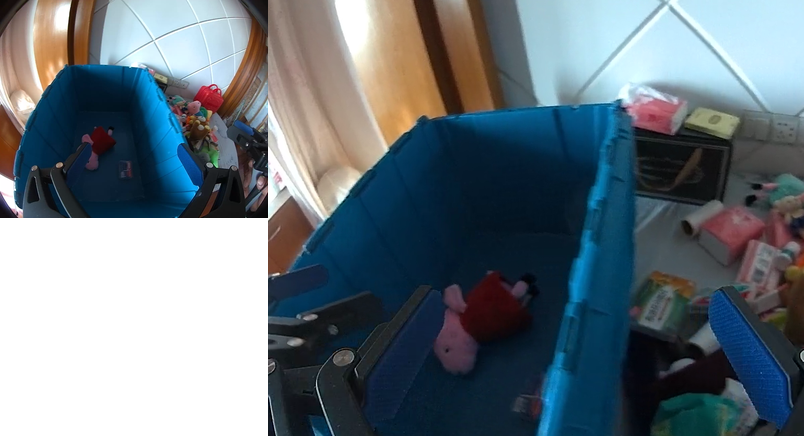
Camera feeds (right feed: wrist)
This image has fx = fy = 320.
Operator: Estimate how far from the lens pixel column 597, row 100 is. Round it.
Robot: roughly 0.79 meters
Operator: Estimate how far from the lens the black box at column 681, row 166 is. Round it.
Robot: roughly 0.64 meters
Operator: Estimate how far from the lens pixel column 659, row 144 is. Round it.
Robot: roughly 0.63 meters
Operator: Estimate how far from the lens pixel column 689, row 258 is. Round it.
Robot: roughly 0.57 meters
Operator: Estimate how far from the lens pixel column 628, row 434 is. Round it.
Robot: roughly 0.36 meters
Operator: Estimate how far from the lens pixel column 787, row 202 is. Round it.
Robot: roughly 0.51 meters
